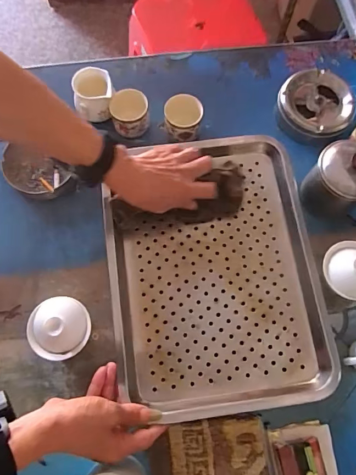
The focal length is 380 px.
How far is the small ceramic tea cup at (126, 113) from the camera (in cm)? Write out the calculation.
Edges: (129, 88), (129, 138)
Actual span ≈ 8.2 cm
Span in the image = 138 - 88 = 50 px
Depth = focal length * actual span / span in the image = 380 * 8.2 / 50 = 62.3 cm
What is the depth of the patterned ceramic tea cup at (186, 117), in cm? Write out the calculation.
Edges: (183, 93), (183, 142)
Actual span ≈ 7.8 cm
Span in the image = 142 - 93 = 49 px
Depth = focal length * actual span / span in the image = 380 * 7.8 / 49 = 60.5 cm
